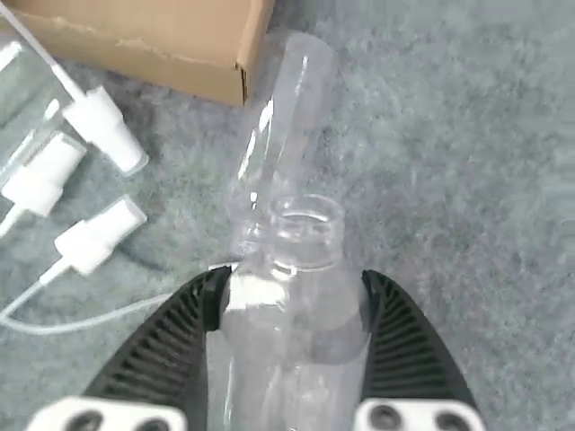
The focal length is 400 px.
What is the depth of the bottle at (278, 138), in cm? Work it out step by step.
Actual size ≈ 13.5 cm
Edge pixels: (245, 254), (308, 34)
Size in pixels = sqrt((308 - 245)^2 + (254 - 34)^2) = 229 px
Depth = focal length * actual size / size in pixels = 400 * 13.5 / 229 = 23.6 cm
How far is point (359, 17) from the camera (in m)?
0.247
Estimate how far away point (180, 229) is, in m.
0.222
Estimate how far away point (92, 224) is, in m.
0.205
